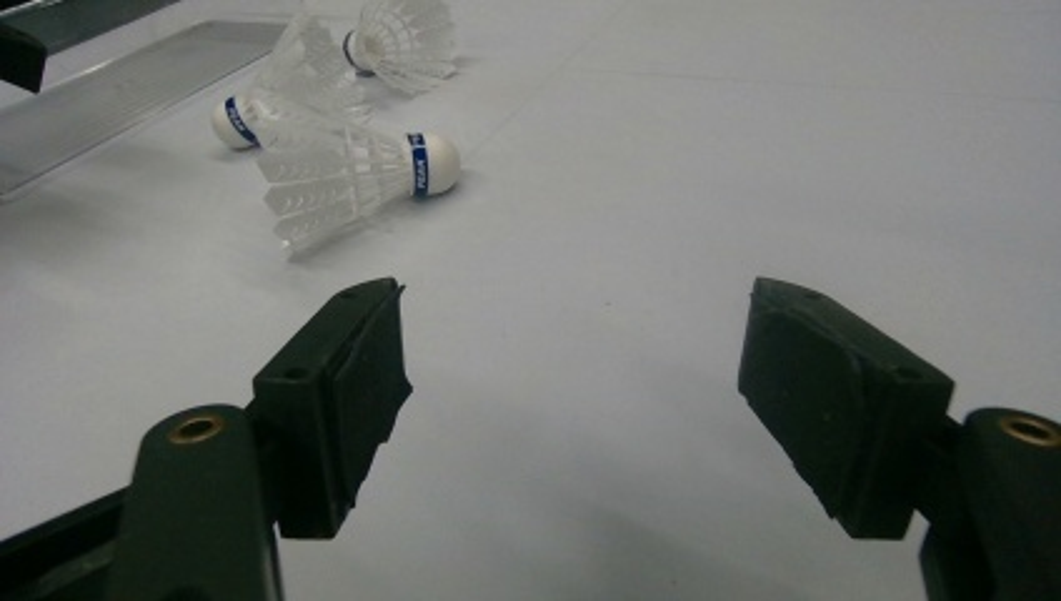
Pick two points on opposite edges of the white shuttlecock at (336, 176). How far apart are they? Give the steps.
Actual span ≈ 7.1 cm
Edge pixels: (269, 205), (435, 135)
Apparent span = √((435 - 269)² + (205 - 135)²) = 180 px
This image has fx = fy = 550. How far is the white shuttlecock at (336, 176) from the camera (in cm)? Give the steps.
Depth = focal length × actual span / apparent span = 550 × 7.1 / 180 = 21.7 cm
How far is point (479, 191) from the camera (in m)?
0.24
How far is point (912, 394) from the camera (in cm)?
6.6
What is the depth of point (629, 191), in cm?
22.4
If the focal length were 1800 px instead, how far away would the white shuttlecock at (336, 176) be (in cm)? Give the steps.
Depth = focal length × actual span / apparent span = 1800 × 7.1 / 180 = 71.0 cm
